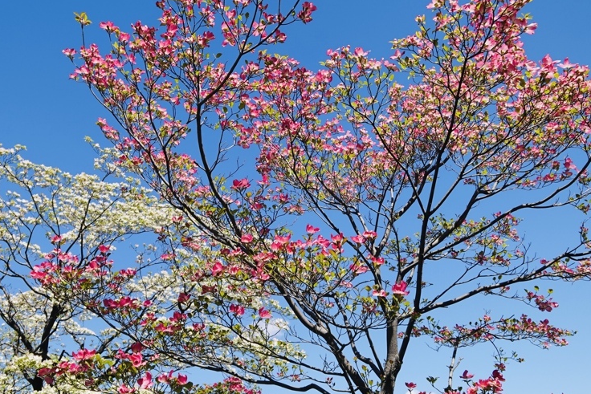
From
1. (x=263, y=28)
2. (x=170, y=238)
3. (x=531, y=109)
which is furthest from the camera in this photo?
(x=170, y=238)

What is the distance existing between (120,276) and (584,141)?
598 cm

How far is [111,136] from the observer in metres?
6.21

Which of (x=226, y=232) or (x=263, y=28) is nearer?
(x=263, y=28)

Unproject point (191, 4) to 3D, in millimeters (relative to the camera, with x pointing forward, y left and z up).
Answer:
(4844, 1101, 2036)

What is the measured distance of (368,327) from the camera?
5.23 m

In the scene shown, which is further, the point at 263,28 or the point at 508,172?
the point at 508,172

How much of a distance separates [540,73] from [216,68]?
12.3 ft

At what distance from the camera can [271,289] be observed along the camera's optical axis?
574 centimetres

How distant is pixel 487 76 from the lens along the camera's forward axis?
563 cm

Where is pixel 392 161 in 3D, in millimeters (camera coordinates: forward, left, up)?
(7830, -1567, 580)

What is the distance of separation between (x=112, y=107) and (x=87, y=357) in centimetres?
286

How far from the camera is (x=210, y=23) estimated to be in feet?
16.1

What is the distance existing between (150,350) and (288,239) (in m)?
2.34

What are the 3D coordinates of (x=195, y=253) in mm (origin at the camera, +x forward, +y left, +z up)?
(7698, 1680, -942)

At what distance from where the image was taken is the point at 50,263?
5149 millimetres

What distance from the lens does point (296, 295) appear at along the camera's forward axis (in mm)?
5358

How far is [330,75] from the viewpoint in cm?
638

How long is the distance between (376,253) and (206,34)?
4129 millimetres

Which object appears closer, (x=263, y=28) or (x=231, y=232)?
(x=263, y=28)

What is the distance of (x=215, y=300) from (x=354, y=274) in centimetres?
175

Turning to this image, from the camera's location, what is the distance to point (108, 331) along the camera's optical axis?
40.2 feet

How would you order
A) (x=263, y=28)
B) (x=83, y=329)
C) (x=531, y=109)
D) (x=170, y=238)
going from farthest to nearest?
(x=83, y=329) → (x=170, y=238) → (x=531, y=109) → (x=263, y=28)
